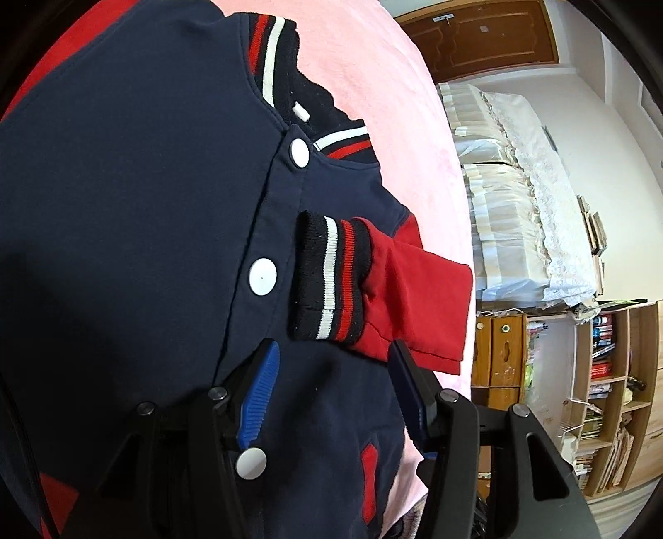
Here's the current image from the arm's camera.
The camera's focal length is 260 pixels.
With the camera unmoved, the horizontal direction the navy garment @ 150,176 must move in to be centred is right.
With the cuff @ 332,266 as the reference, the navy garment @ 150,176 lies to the left in the picture.
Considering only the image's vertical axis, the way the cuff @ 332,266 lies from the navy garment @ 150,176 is down.
